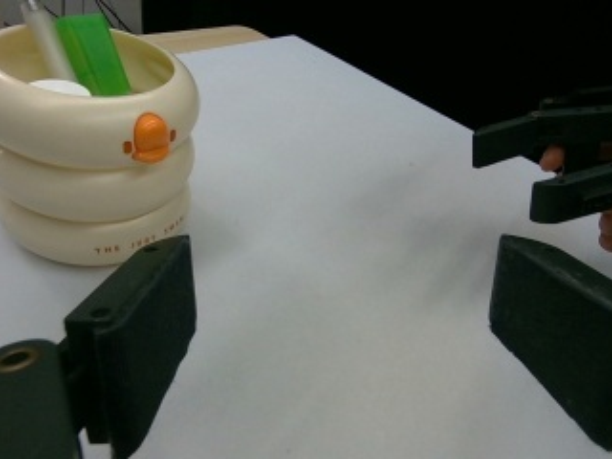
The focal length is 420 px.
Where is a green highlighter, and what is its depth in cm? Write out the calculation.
Location: (83, 29)
Opposite edges: (71, 64), (116, 48)
Size in pixels = sqrt((116 - 71)^2 + (64 - 48)^2) = 48 px
Real size ≈ 2.3 cm
Depth = focal length * real size / size in pixels = 420 * 2.3 / 48 = 20.1 cm
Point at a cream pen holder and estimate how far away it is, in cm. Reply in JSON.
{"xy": [85, 157], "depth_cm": 17.6}
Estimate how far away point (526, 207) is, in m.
0.41
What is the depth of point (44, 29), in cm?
20.2
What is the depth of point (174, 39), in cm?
53.7
